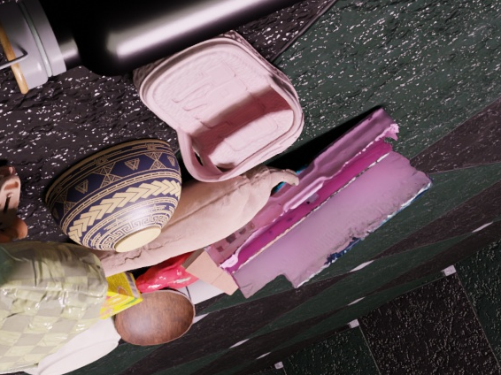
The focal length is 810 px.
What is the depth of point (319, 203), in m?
0.797
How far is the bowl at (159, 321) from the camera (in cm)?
103.2
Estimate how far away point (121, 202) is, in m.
0.632
